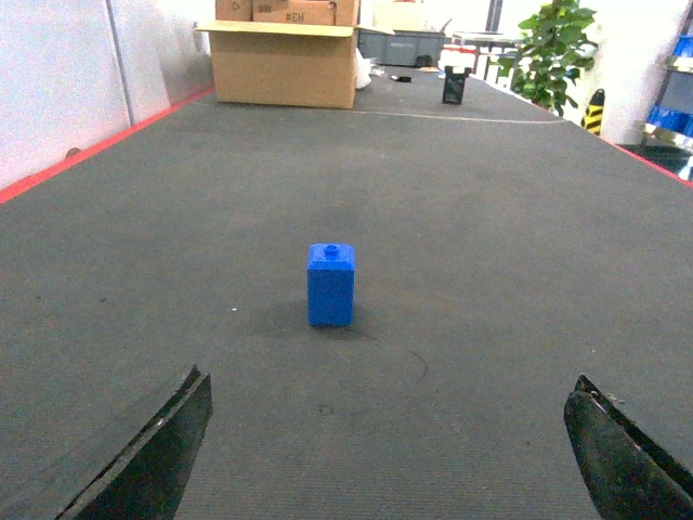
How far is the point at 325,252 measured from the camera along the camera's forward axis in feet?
1.42

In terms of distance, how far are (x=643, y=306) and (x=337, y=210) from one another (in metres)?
0.45

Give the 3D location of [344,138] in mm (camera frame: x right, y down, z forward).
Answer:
(-28, -342, 1128)

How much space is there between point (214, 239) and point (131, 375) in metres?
0.27

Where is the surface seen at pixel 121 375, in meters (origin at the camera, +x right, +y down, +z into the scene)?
(-0.205, 0.092, 0.381)

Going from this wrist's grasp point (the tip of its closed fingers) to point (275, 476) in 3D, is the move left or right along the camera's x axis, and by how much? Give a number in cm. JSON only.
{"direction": "left", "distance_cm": 6.5}

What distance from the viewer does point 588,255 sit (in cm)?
62.5

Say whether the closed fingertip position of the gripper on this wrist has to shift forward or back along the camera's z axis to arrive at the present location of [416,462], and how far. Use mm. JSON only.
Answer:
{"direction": "forward", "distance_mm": 221}

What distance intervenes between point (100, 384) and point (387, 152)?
2.683ft

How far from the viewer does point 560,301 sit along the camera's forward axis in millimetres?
515

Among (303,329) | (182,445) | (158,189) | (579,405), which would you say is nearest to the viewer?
(182,445)

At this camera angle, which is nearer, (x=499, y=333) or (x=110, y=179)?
(x=499, y=333)

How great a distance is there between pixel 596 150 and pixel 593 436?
4.171 ft

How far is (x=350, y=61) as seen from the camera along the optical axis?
1.37 m

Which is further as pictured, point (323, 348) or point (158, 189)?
point (158, 189)

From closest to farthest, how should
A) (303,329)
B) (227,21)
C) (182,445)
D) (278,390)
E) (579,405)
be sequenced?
(182,445)
(579,405)
(278,390)
(303,329)
(227,21)

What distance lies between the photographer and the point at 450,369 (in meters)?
0.41

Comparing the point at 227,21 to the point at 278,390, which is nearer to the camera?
the point at 278,390

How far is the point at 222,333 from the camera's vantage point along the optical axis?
0.44m

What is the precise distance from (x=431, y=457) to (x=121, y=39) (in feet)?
4.01

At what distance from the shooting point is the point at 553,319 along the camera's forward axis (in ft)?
1.58

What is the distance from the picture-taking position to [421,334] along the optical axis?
0.45 m

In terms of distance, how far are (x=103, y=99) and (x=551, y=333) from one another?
1093 mm

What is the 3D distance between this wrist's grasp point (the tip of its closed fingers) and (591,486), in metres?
0.06

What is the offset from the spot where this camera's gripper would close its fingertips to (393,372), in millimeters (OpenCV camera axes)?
(26, 71, 299)

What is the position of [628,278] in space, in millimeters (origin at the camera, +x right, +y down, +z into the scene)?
(359, 12, 572)

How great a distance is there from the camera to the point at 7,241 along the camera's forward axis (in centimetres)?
58.1
